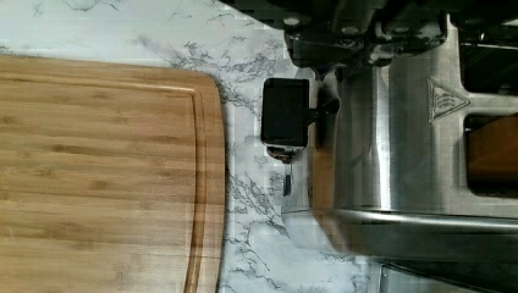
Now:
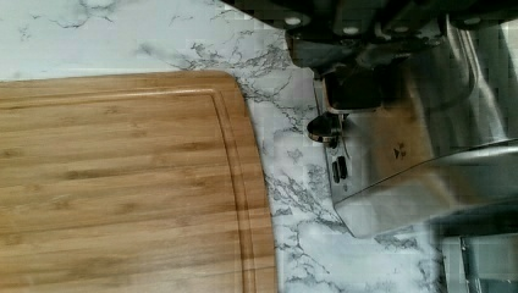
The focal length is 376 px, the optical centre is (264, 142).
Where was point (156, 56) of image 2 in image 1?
[151, 49]
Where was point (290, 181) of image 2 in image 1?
[251, 183]
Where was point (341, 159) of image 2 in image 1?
[288, 177]
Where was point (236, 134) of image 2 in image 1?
[207, 135]
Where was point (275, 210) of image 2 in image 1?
[233, 207]
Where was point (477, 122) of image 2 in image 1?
[368, 184]
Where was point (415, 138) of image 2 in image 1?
[324, 184]
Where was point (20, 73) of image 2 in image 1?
[28, 47]
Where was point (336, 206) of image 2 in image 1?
[281, 216]
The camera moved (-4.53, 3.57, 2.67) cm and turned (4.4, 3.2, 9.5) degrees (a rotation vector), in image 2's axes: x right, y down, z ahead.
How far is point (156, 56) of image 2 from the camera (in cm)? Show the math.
Match in image 1: (151, 49)
Lens distortion: small
Without the rotation = (151, 49) rotated by (-4.4, -3.2, -9.5) degrees = (118, 99)
Disparity in y = 99 − 56 = 43 px
Pixels from centre = 99 − 142 = -43 px
Depth = (focal length × move down − pixels from centre × move ahead) / disparity = (376 × 3.57 − (-43) × 2.67) / 43 = (1342.32 − (-114.81)) / 43 = 1457.13 / 43 = 33.9 cm
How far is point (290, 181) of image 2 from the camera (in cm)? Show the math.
Match in image 1: (251, 183)
Lens distortion: small
Without the rotation = (251, 183) rotated by (-4.4, -3.2, -9.5) degrees = (239, 216)
Disparity in x = 239 − 290 = -51 px
Pixels from centre = 239 − 264 = -25 px
Depth = (focal length × move right − pixels from centre × move ahead) / disparity = (376 × (-4.53) − (-25) × 2.67) / (-51) = (-1703.28 − (-66.75)) / (-51) = -1636.53 / (-51) = 32.1 cm
